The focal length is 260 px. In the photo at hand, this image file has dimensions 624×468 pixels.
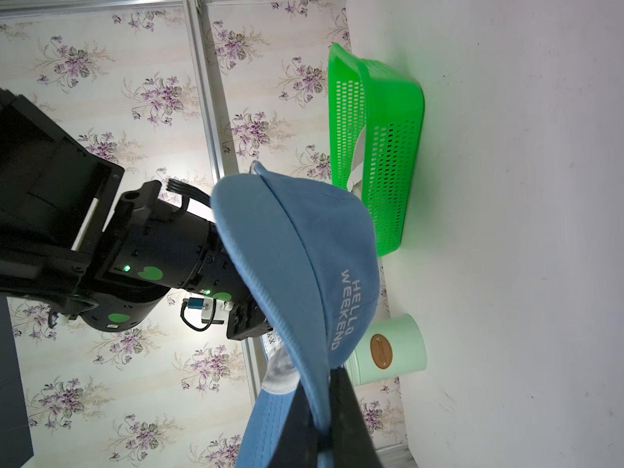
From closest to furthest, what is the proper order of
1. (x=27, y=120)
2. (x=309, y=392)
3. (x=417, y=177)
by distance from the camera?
(x=309, y=392) < (x=27, y=120) < (x=417, y=177)

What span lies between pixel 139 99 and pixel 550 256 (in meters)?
0.864

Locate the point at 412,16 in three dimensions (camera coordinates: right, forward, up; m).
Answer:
(0.142, 0.360, 0.289)

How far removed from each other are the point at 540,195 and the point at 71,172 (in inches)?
13.51

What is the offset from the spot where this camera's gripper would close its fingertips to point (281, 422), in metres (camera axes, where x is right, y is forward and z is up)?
(-0.018, 0.012, -0.021)

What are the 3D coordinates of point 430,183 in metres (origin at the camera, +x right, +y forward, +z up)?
(0.178, 0.384, 0.071)

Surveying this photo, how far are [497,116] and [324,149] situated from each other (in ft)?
1.651

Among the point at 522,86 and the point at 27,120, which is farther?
the point at 522,86

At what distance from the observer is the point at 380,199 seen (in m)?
0.431

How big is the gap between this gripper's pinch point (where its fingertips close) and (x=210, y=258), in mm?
144

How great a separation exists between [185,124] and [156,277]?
0.620 metres

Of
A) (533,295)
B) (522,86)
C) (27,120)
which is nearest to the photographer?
(27,120)

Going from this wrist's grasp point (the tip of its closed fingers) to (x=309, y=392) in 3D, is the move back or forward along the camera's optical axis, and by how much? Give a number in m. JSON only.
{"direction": "back", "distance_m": 0.024}

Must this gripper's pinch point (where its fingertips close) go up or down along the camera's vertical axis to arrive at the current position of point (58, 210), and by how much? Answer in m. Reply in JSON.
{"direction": "up", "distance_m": 0.062}

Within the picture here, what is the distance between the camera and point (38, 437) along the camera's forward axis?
27.59 inches

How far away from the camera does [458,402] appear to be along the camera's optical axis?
1.329ft

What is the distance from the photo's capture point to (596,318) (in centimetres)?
18.2

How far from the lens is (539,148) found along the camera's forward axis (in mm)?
204

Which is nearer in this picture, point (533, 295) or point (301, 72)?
point (533, 295)

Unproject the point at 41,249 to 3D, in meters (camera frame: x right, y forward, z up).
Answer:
(-0.144, 0.149, -0.008)

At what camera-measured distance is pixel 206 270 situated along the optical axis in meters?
0.207

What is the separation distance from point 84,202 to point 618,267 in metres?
0.352

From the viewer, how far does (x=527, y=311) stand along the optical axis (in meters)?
0.244

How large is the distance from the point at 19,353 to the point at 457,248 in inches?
40.12

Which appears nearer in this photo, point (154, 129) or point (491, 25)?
point (491, 25)

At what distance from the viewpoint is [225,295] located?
22.7cm

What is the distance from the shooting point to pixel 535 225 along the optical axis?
21.9 cm
